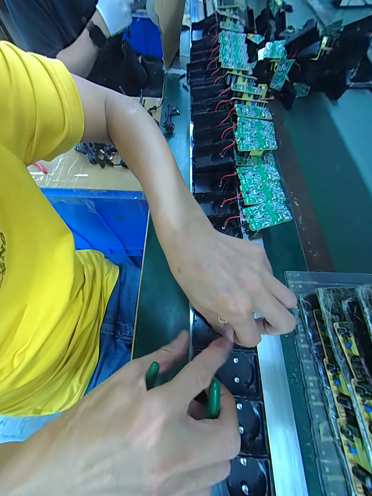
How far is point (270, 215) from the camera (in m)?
0.261
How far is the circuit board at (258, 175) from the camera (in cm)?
29.2
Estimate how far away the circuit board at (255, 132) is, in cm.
29.9
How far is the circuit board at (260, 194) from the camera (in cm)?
27.7
